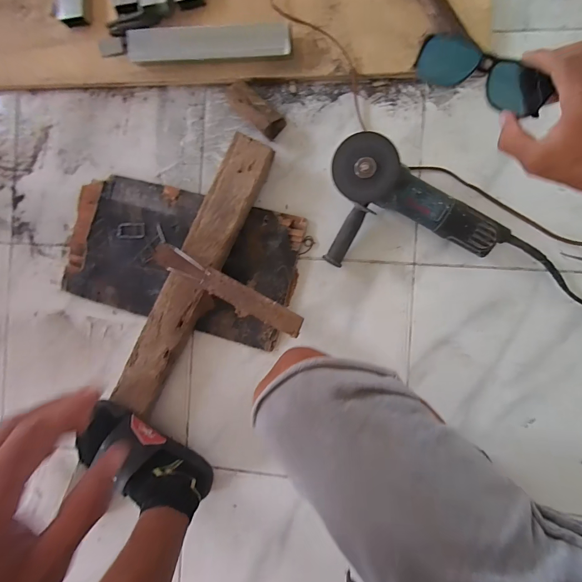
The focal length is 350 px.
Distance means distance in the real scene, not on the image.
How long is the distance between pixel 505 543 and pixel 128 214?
0.718 m

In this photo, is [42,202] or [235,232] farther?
[42,202]

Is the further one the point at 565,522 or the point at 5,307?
the point at 5,307

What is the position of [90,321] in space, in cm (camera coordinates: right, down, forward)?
(-39.4, 5.8, 70.3)

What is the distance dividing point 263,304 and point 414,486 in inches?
12.91

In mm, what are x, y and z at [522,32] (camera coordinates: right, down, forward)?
(378, -423, 535)

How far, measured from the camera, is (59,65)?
67.4cm

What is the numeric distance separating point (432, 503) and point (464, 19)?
2.283 feet

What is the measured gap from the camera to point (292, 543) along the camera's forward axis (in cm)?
66.6

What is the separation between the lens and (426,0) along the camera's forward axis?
54.4 centimetres

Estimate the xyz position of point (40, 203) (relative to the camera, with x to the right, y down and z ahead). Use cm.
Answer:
(-50.6, -17.8, 71.3)

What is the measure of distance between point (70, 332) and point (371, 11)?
2.652 feet

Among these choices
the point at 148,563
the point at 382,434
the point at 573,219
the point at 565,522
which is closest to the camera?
the point at 382,434

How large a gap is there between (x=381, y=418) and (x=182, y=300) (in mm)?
412

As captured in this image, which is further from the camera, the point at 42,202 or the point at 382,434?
the point at 42,202

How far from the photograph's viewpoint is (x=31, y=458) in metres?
0.205

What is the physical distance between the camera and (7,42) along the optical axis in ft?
2.244

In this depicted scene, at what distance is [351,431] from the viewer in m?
0.332

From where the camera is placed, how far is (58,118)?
2.280ft

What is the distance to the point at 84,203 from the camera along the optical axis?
673mm

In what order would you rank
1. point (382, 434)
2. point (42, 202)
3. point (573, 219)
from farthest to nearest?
point (42, 202) → point (573, 219) → point (382, 434)

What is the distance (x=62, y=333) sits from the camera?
701 mm

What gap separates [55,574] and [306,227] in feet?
1.715
